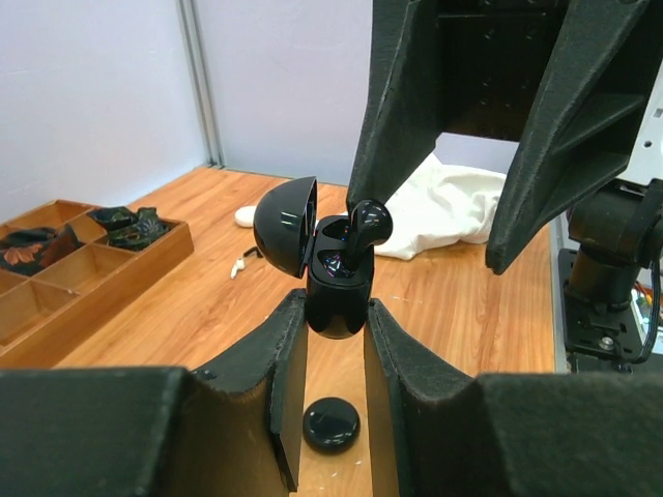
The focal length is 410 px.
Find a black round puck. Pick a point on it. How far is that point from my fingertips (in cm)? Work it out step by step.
Where the fingertips would meet: pixel (335, 302), depth ≈ 14.9 cm
Black round puck: pixel (329, 418), depth ≈ 33.1 cm
Forward = object depth − fingertip depth = 33.1 − 14.9 = 18.2 cm
Right of the fingertips ≈ -0.6 cm
Down from the fingertips ≈ 11.8 cm
Distance = √(forward² + right² + down²) = √(18.2² + (-0.6)² + 11.8²) = 21.7 cm
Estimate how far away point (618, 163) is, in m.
0.144
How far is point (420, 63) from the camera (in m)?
0.147
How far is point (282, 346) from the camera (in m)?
0.093
